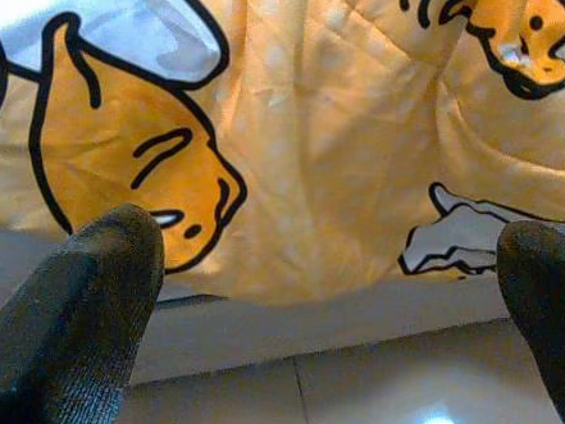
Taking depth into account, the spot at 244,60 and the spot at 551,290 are 23.5 centimeters apart.
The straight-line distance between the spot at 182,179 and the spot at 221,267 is 6.6 centimeters.
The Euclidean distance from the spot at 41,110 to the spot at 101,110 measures 3.1 centimeters.
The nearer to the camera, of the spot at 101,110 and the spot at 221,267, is the spot at 101,110.
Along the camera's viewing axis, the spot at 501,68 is 27.6 centimeters out.
